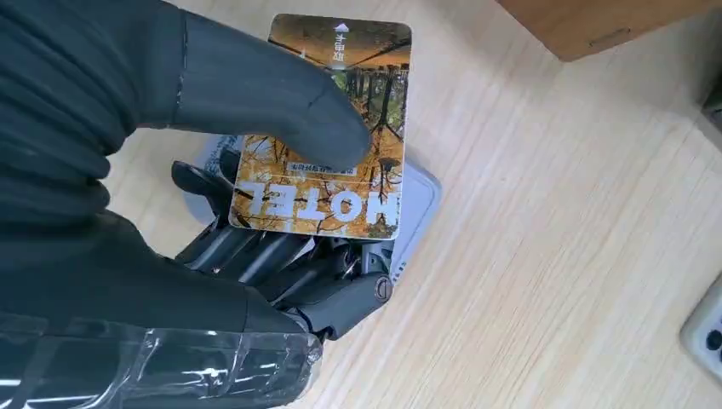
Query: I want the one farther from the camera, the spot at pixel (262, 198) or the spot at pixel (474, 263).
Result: Looks like the spot at pixel (474, 263).
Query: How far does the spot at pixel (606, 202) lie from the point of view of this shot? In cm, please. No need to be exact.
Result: It's 28 cm away.
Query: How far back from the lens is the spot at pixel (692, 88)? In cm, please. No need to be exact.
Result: Somewhere near 27 cm.
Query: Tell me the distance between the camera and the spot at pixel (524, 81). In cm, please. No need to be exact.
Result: Its depth is about 25 cm.
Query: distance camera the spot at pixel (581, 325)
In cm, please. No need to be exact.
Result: The spot at pixel (581, 325) sits about 29 cm away.
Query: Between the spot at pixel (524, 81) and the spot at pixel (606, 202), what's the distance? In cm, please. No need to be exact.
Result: The distance is about 11 cm.
